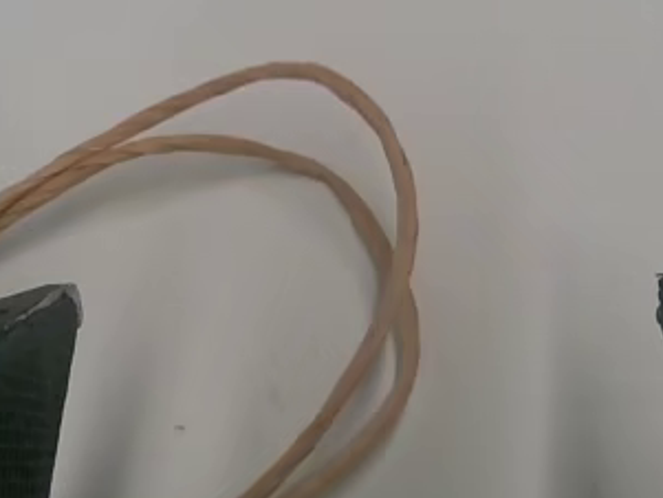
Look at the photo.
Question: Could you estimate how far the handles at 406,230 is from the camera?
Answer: 168 millimeters

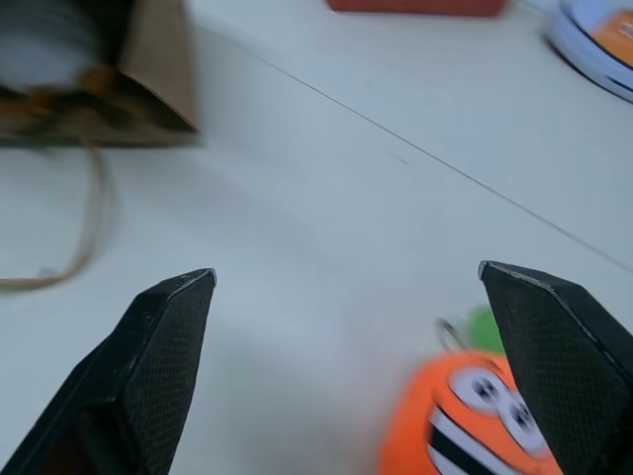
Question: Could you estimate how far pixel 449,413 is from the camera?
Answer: 149 millimeters

